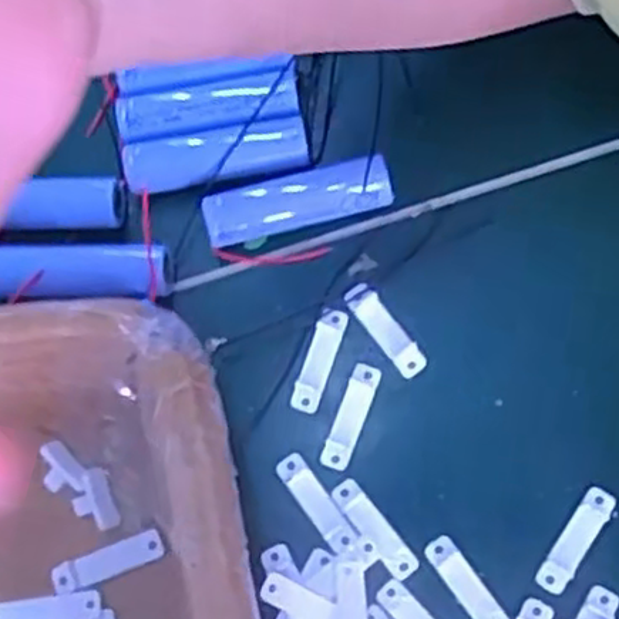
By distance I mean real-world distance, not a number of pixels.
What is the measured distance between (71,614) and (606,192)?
0.769 ft

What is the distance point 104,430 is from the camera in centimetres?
30.8

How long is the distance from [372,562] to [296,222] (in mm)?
121

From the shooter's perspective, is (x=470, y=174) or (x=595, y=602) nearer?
(x=595, y=602)

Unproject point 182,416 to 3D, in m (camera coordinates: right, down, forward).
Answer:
(-0.033, 0.028, 0.241)

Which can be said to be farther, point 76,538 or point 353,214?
point 353,214

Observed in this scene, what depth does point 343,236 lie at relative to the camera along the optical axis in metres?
0.34

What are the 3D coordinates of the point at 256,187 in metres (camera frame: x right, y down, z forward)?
(-0.019, -0.044, 0.337)

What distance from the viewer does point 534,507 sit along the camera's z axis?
0.31 metres

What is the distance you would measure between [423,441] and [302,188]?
9.9 cm

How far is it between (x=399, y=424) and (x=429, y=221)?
7.5cm

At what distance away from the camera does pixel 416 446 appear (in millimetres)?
316

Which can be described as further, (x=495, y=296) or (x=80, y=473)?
(x=495, y=296)

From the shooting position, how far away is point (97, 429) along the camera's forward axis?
0.31m

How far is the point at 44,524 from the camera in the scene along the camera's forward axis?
1.004ft

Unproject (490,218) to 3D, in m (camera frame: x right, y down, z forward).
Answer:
(0.065, -0.033, 0.340)

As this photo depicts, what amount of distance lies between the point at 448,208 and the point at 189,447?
0.491 feet

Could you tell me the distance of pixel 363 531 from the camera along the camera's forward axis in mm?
308

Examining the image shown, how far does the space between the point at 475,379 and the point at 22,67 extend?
21.3cm

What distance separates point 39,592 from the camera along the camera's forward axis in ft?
0.97

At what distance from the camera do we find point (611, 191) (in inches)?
13.39
